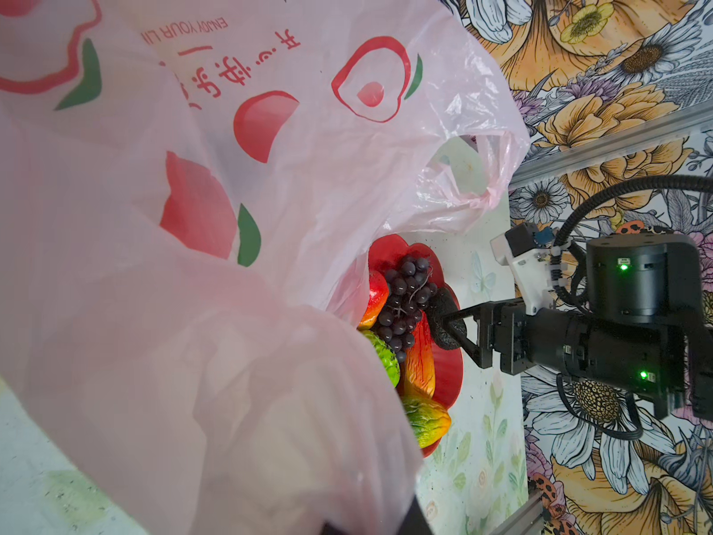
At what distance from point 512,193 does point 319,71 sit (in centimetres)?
77.4

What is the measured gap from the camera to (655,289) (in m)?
0.21

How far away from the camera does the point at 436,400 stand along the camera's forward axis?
0.42 meters

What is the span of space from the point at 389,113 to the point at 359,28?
6.6cm

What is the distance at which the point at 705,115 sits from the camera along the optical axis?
0.54 metres

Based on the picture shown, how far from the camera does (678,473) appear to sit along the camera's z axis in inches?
20.72

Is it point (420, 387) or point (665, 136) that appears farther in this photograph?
point (665, 136)

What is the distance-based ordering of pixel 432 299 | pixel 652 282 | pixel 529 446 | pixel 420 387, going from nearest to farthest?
pixel 652 282
pixel 420 387
pixel 432 299
pixel 529 446

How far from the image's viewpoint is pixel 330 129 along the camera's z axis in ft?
0.78

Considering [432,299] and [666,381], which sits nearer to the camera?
[666,381]

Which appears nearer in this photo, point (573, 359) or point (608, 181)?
point (573, 359)

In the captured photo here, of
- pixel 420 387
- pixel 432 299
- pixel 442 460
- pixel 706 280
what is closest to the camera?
pixel 420 387

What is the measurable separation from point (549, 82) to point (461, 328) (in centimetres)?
47.5

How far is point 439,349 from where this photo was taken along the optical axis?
1.432 ft

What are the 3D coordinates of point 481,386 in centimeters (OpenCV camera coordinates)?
(24.0, 21.1, 56.4)

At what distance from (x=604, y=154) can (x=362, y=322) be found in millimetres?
736

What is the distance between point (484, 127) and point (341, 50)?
0.455 ft

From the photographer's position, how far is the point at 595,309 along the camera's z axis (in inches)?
9.64

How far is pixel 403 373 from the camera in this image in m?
0.38

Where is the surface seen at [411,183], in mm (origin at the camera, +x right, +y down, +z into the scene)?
(49, -69, 258)

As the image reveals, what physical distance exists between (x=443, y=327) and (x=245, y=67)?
33.3cm

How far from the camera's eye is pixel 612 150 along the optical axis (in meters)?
0.65

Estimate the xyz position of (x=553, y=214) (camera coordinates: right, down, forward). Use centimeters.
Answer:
(51.4, -13.1, 74.9)
